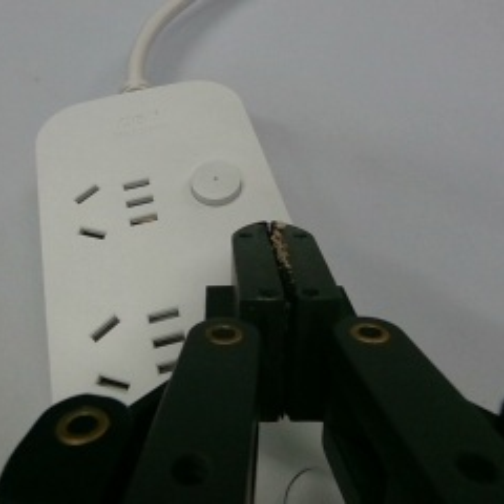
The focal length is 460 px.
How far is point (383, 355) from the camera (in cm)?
6.8
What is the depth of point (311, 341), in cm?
7.9
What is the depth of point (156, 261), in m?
0.117
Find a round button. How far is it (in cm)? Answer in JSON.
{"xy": [217, 181], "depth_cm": 12.7}
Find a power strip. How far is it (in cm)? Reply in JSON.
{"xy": [158, 181], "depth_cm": 13.0}
